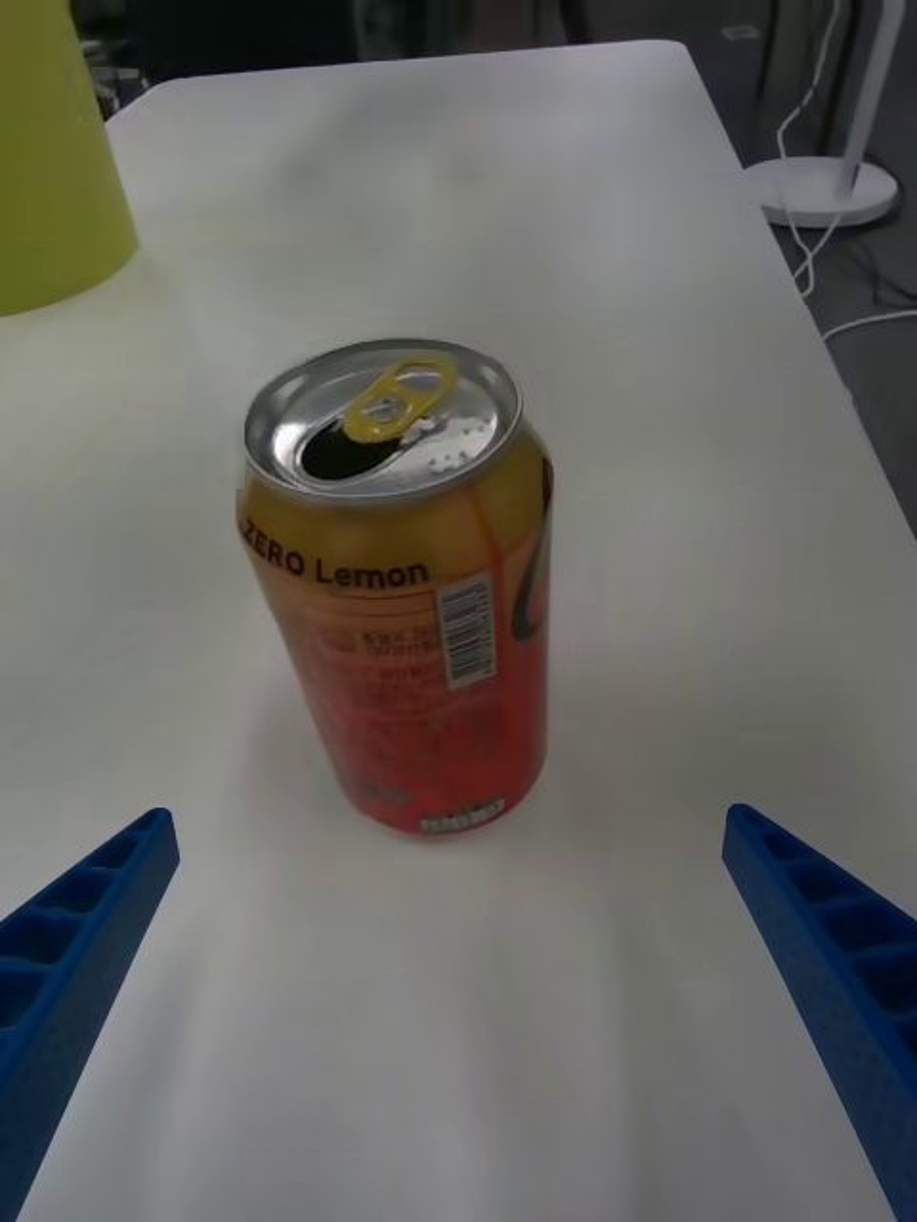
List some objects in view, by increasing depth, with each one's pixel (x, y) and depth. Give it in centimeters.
- yellow-green container: [67, 226], 47.7 cm
- white stand: [818, 193], 218.7 cm

